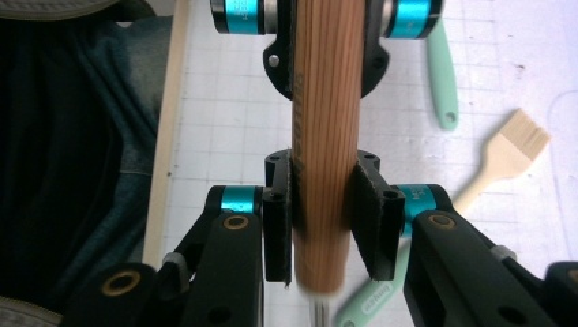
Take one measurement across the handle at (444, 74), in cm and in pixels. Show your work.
Real span: about 1.9 cm
Edge pixels: (430, 77), (455, 73)
Apparent span = sqrt((455 - 430)^2 + (77 - 73)^2) = 25 px
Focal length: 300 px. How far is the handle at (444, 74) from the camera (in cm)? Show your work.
Depth = focal length * real span / apparent span = 300 * 1.9 / 25 = 22.8 cm
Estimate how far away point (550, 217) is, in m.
0.204
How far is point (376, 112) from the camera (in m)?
0.217
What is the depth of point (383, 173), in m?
0.208
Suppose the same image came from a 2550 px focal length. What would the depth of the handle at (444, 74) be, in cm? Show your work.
Depth = focal length * real span / apparent span = 2550 * 1.9 / 25 = 193.8 cm
